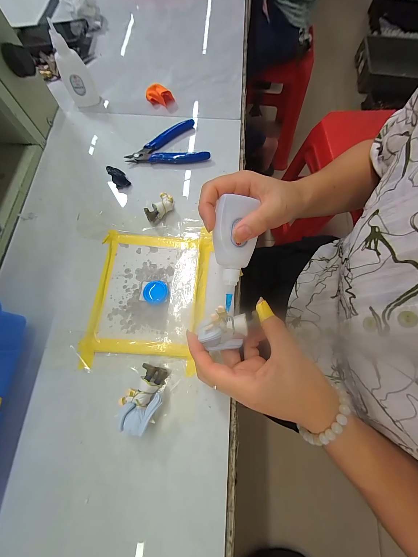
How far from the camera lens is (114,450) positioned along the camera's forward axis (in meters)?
0.216

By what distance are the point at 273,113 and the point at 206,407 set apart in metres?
1.802

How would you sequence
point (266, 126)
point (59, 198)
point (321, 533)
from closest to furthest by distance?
point (59, 198)
point (321, 533)
point (266, 126)

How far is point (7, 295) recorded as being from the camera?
263mm

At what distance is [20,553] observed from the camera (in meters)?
0.191

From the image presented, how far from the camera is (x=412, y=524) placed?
18.1cm

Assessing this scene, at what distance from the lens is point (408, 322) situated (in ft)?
0.543

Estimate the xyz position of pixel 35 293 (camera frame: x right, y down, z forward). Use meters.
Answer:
(-0.212, 0.019, 0.265)

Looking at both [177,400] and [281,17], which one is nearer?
[177,400]

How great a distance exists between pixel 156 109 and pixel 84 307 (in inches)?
13.73

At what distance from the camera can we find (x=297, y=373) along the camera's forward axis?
17.1 centimetres

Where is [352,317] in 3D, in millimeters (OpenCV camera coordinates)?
(144, 40, 214)

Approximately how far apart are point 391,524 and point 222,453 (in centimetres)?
15.5

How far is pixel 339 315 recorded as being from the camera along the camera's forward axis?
24.8 cm

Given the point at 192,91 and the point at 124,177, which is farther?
the point at 192,91

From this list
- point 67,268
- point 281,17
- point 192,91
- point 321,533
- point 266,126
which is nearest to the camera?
point 67,268

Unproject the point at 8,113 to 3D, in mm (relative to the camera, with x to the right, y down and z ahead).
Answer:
(-266, -218, 291)

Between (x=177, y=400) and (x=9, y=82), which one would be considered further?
(x=9, y=82)

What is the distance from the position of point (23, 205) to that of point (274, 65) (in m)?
1.086

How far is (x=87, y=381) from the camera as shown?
0.770 ft

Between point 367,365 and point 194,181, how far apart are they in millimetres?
310

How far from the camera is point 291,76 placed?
92.3 cm

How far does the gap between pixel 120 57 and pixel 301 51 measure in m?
0.818
